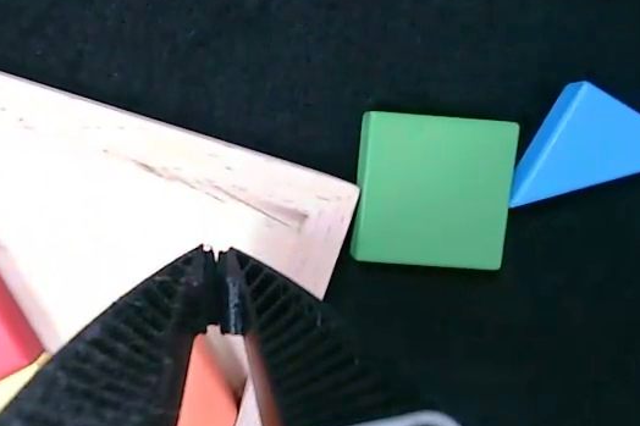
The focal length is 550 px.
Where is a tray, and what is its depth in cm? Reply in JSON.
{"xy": [119, 137], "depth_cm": 12.8}
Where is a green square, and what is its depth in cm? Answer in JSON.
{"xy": [434, 191], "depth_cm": 13.1}
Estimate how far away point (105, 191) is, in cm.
13.6
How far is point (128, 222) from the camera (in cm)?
13.7
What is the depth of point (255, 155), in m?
0.130
